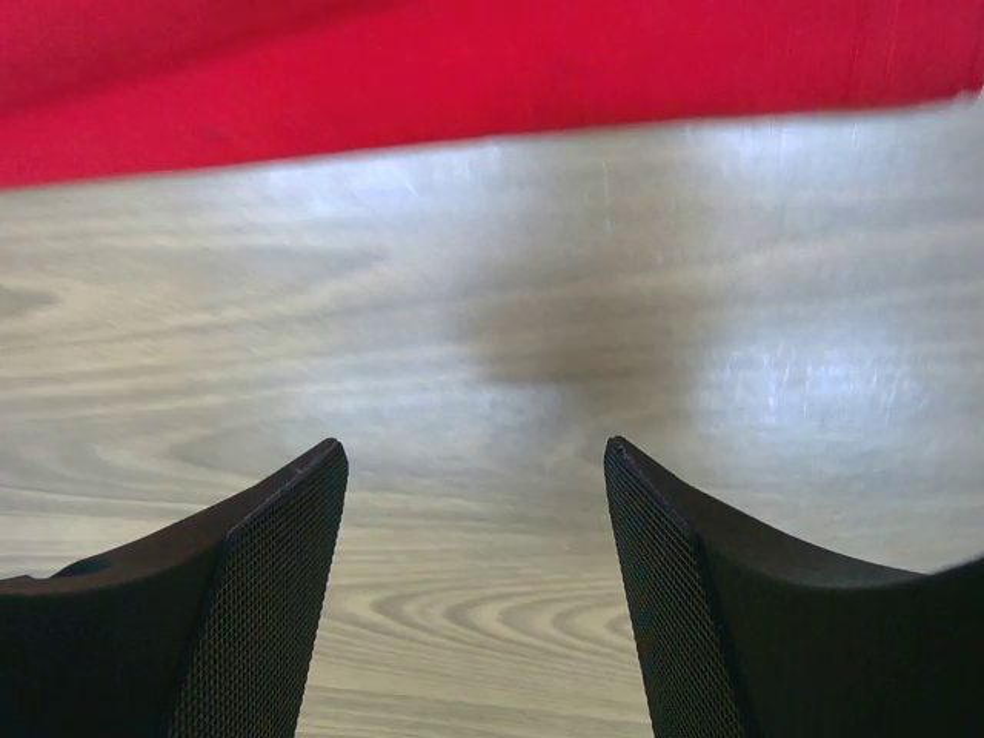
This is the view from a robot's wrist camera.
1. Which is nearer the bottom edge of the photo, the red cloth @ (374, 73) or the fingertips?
The fingertips are closer to the bottom edge than the red cloth @ (374, 73).
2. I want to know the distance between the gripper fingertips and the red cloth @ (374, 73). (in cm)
11.4 cm away.
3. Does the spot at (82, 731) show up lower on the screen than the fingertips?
Yes.
